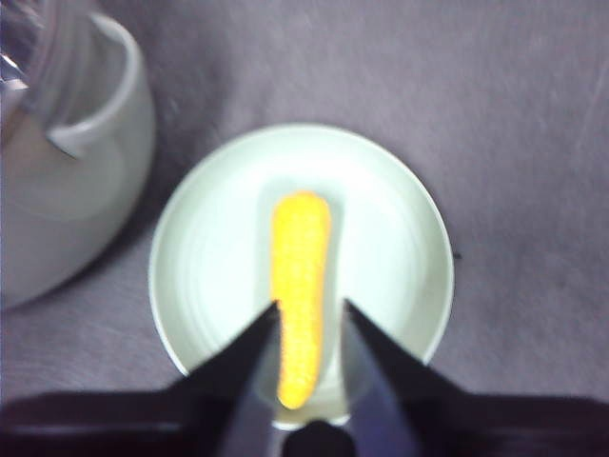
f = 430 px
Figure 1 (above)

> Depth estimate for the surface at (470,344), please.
~29.1 cm.
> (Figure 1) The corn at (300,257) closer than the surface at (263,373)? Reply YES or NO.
NO.
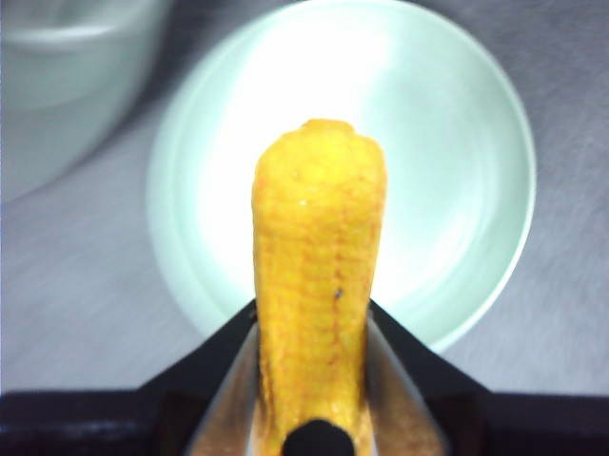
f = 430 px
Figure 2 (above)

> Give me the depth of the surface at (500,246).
~24.8 cm.
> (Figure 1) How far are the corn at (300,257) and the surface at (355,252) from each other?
~5.4 cm.
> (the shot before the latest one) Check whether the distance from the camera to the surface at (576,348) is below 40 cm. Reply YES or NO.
YES.
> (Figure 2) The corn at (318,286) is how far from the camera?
~10.0 cm.
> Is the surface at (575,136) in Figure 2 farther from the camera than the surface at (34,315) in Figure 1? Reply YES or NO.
NO.
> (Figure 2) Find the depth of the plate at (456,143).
~25.0 cm.
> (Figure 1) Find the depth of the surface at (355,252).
~31.0 cm.
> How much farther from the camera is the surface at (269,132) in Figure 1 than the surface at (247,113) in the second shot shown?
7.4 cm.
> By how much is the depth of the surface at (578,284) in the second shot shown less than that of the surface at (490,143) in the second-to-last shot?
5.8 cm.
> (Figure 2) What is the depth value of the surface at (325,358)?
~10.2 cm.
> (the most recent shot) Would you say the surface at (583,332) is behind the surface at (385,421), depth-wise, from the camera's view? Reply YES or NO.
YES.
